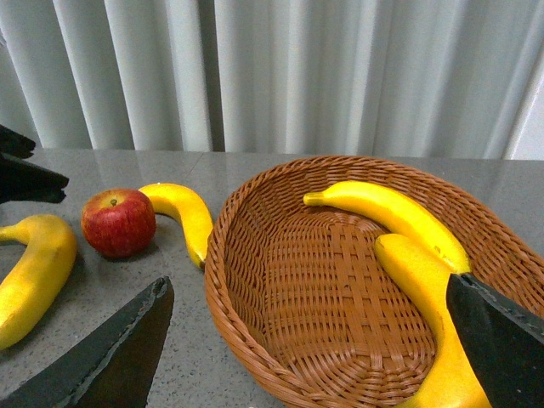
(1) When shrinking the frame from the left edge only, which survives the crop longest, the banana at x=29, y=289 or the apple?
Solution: the apple
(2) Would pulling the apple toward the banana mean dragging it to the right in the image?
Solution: no
